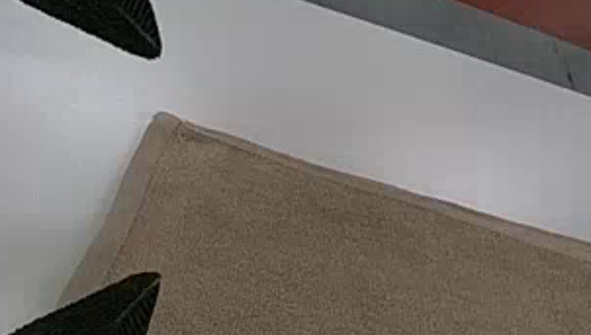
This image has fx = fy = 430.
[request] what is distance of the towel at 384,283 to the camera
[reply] Roughly 26.7 centimetres.
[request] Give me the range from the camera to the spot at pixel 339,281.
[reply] Roughly 26.2 centimetres.
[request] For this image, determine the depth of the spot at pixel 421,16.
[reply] Roughly 186.2 centimetres.
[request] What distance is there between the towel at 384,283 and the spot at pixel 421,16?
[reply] Roughly 183.8 centimetres.
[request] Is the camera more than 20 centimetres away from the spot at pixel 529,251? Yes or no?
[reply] Yes.
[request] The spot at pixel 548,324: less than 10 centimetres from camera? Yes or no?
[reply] No.
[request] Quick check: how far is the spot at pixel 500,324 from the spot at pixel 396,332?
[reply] Roughly 7.6 centimetres.
